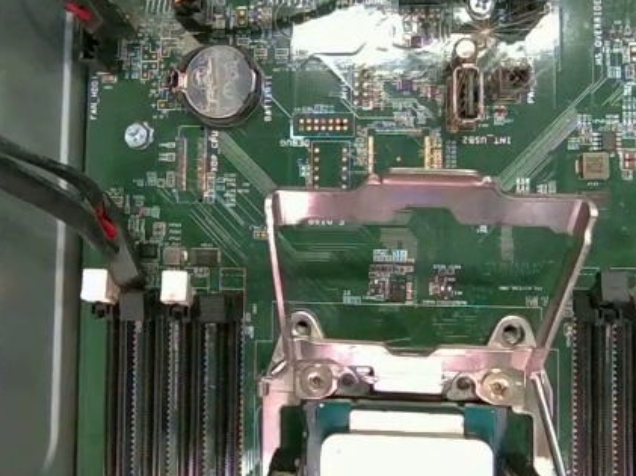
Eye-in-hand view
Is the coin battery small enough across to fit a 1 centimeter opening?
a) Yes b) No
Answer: b) No
